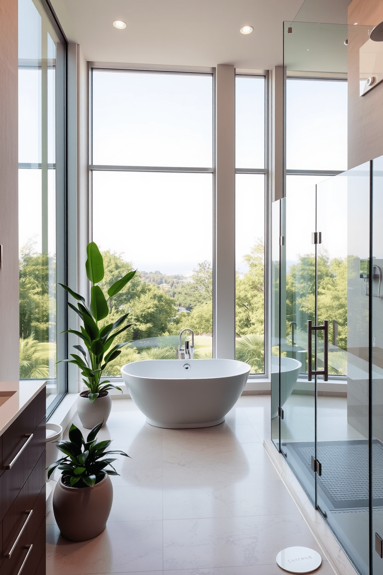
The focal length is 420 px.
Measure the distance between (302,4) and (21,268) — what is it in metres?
2.79

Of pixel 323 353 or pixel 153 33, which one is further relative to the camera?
pixel 153 33

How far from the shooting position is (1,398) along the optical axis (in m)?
1.48

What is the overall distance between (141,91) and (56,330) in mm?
2642

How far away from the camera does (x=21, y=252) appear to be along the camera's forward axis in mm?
2650

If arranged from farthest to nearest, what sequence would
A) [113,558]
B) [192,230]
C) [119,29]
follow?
[192,230]
[119,29]
[113,558]

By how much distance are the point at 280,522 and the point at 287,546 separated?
0.20 metres

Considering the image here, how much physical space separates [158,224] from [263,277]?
127 cm

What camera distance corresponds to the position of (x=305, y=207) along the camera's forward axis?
2.45 metres

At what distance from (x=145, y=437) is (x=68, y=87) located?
3.15 metres

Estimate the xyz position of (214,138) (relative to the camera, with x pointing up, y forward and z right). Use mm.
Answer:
(1588, 4500, 242)

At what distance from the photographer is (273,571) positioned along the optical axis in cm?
185

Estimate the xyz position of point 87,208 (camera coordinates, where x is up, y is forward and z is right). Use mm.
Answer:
(820, 4367, -1076)

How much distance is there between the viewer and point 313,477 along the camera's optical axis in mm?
2264

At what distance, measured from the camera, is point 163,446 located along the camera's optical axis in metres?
3.16

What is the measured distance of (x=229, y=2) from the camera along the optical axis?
327cm

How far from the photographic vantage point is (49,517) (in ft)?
7.48

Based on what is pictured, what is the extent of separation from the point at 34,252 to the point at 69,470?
1.51 meters

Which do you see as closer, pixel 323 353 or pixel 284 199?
pixel 323 353

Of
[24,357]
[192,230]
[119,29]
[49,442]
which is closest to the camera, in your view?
[49,442]

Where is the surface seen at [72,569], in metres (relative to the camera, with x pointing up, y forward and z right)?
(-1.25, 1.86, -0.53)

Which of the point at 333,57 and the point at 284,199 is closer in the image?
the point at 333,57

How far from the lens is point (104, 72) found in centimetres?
438
